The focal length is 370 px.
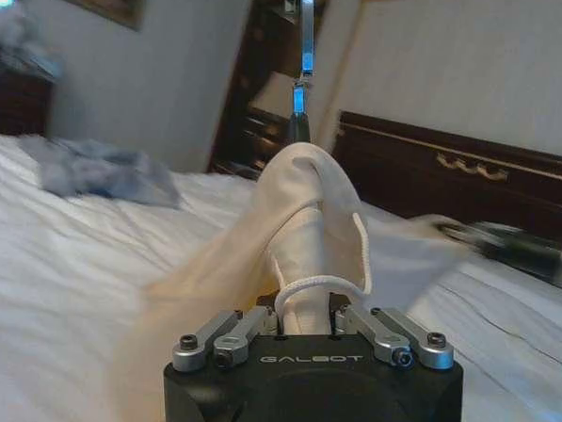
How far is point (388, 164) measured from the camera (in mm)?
2238

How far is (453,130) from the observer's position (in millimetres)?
2012

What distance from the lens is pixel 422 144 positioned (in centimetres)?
207.9

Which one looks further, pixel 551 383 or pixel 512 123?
pixel 512 123

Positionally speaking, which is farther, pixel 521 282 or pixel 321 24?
pixel 321 24

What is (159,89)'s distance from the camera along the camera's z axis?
348.0 centimetres

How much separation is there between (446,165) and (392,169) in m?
0.329

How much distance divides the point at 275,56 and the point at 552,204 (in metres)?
2.761

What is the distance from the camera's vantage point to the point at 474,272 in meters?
1.371

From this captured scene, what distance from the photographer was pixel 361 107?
98.35 inches

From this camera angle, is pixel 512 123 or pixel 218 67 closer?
pixel 512 123

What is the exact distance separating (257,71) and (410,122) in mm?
2042

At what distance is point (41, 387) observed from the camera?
384mm

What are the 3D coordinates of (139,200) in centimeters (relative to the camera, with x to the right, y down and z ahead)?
(-42.5, -3.2, 111.7)

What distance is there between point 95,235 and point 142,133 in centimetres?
301.7

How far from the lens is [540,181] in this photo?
1636mm

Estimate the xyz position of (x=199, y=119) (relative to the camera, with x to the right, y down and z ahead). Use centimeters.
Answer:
(-83.3, -93.4, 379.5)

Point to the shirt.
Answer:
(307, 203)
